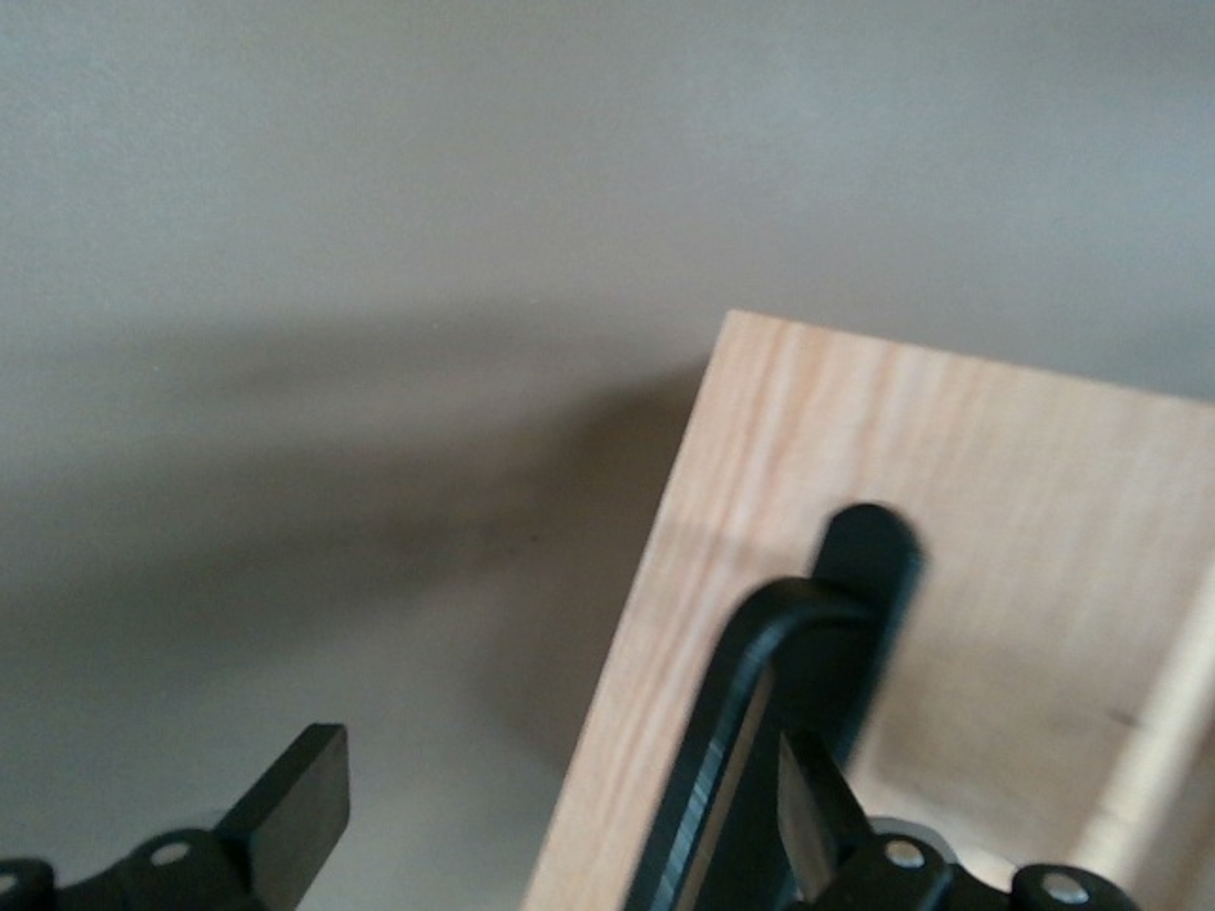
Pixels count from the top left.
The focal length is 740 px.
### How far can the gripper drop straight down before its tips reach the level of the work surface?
I'd estimate 228 mm.

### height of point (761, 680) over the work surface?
Its height is 244 mm.

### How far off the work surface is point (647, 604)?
It's 188 mm up.

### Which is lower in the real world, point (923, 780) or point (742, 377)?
It's point (742, 377).

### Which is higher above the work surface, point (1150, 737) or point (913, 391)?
Point (1150, 737) is higher.

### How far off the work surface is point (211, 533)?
It's 0 mm up.

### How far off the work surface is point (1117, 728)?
Its height is 298 mm.

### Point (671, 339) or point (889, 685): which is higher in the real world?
It's point (889, 685).

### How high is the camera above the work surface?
It's 356 mm up.

